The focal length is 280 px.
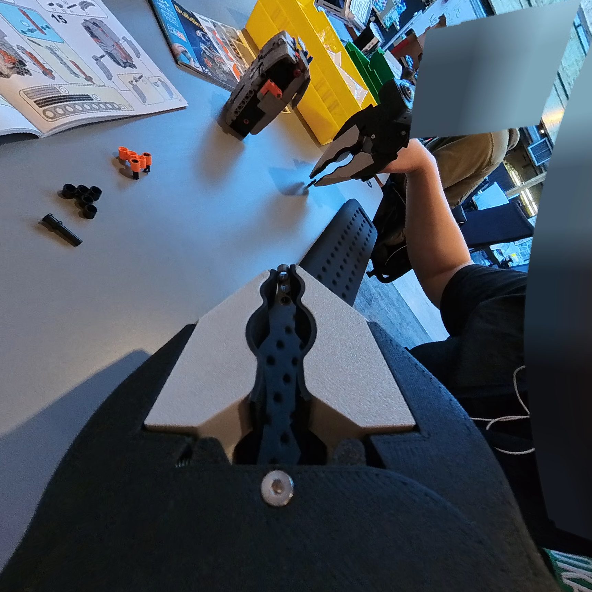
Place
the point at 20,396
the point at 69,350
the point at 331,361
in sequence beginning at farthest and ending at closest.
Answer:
the point at 69,350
the point at 20,396
the point at 331,361

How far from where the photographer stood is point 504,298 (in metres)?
0.388

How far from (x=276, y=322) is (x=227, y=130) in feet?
0.912

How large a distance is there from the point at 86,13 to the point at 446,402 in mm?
437

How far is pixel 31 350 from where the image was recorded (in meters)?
0.150

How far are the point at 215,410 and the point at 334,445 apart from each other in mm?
32

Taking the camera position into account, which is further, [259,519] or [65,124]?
[65,124]

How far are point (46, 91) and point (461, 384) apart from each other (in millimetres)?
473

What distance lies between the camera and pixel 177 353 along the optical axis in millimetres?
82

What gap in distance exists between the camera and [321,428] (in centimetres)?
7.1

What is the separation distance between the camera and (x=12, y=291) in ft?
0.501

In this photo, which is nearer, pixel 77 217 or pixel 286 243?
pixel 77 217

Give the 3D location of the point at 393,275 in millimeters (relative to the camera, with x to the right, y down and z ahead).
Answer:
(480, -105, 1394)

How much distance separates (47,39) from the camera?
221 millimetres

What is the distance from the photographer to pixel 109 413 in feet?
0.216

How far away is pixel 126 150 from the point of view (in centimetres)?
23.3

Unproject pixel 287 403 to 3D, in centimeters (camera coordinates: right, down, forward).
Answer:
(-0.8, 9.4, 24.3)

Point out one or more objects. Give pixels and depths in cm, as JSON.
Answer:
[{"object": "small grey metal pin", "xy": [282, 280], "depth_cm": 13.7}, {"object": "grey tabletop", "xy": [170, 251], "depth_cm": 23.7}]
